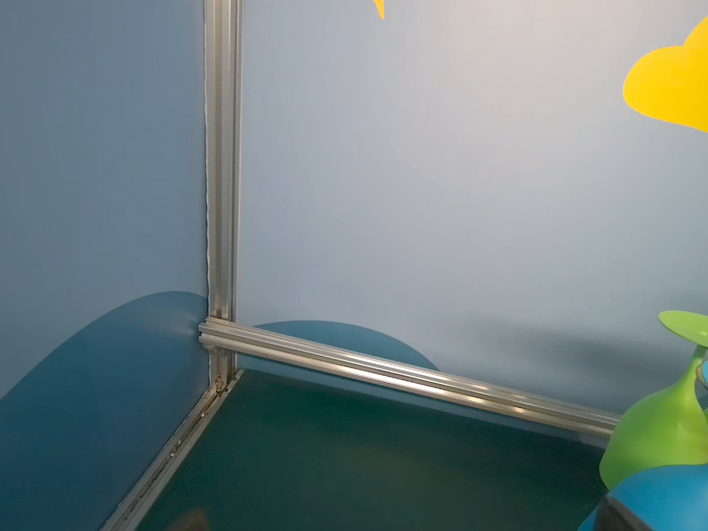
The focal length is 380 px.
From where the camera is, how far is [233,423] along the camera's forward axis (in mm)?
552

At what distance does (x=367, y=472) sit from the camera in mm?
504

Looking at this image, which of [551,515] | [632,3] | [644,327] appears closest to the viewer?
[632,3]

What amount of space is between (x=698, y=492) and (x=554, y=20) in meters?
0.451

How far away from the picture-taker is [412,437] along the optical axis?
56.5 cm

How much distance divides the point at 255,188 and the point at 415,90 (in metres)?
0.252

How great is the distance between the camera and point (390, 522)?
44.7 centimetres

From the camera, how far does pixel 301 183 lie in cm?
55.5

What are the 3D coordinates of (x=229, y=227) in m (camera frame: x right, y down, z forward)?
(-0.171, -0.046, 0.573)

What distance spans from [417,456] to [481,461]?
101 mm

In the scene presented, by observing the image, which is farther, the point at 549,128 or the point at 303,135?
the point at 303,135

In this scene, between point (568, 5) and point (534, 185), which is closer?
point (568, 5)

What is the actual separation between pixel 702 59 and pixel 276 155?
523 millimetres

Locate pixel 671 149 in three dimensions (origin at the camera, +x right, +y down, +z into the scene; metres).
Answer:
(0.399, -0.136, 0.449)

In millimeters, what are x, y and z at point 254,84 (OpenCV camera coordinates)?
(-121, -210, 525)

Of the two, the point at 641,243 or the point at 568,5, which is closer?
the point at 568,5

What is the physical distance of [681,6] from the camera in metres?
0.405

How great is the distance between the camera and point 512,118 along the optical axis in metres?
0.474

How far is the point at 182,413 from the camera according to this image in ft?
1.903

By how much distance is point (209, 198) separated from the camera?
55.4cm

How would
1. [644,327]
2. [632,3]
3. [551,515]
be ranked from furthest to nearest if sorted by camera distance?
1. [644,327]
2. [551,515]
3. [632,3]

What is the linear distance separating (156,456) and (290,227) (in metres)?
0.337

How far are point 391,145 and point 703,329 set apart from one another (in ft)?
1.259
